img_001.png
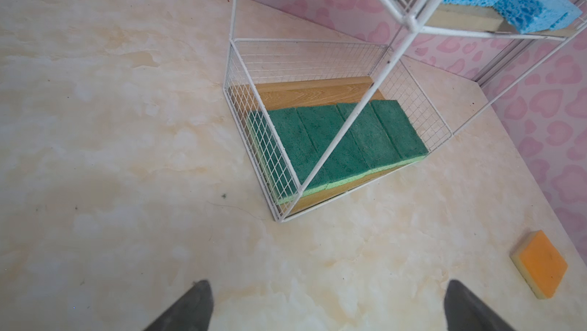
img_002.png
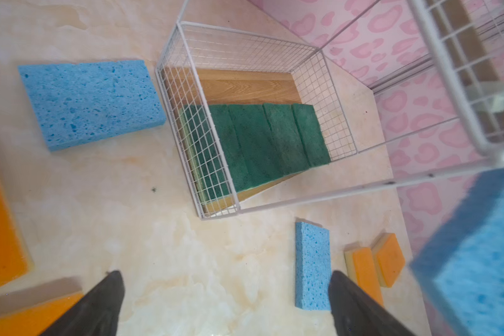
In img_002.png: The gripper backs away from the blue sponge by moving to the right.
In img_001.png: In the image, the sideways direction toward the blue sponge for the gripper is right.
